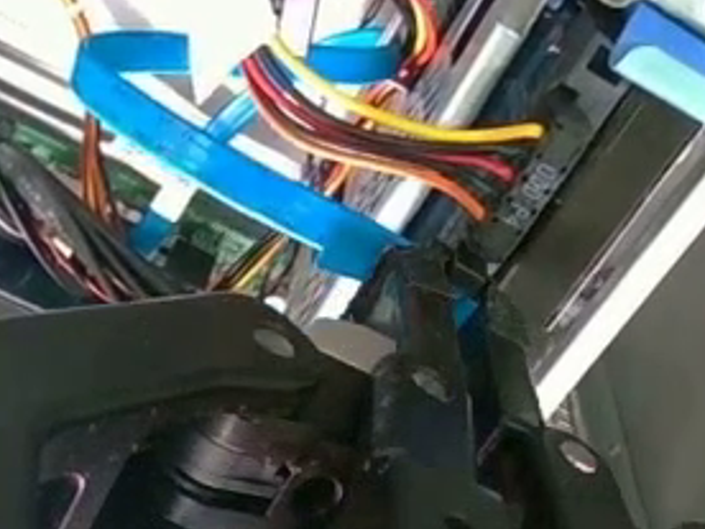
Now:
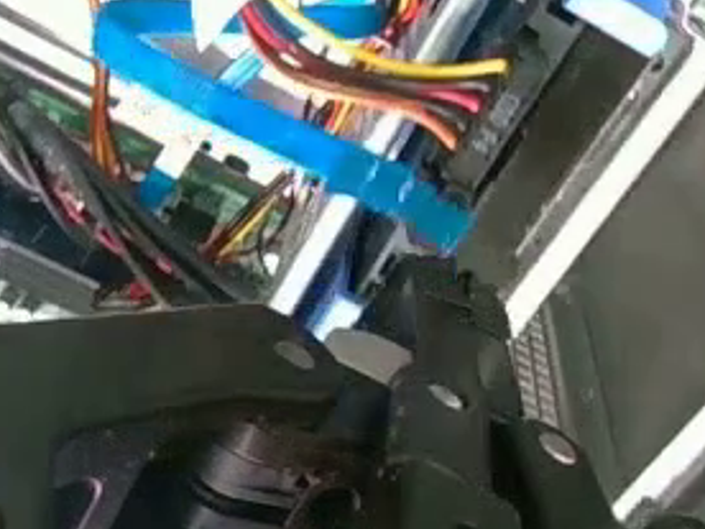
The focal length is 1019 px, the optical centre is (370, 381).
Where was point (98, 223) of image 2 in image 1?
[87, 270]
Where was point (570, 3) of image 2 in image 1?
[618, 64]
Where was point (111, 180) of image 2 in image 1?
[101, 222]
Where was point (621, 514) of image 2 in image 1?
out of view
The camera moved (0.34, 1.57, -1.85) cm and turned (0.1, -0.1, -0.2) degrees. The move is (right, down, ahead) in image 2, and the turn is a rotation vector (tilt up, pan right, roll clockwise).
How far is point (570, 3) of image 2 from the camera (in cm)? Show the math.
Same point in image 1: (618, 64)
Lens distortion: small
Corrected for the turn = (618, 64) rotated by (-0.1, 0.1, 0.2) degrees = (621, 67)
Parallax in y = 67 - 3 = 64 px
Pixels from centre = 67 - 381 = -314 px
Depth = (focal length * move down - pixels from centre * move ahead) / parallax = (1019 * 1.57 - (-314) * (-1.85)) / 64 = (1599.83 - 580.9) / 64 = 1018.93 / 64 = 15.9 cm
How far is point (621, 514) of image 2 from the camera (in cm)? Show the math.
Same point in image 1: out of view, so can't triangulate
Depth by eye ~ 20.5 cm
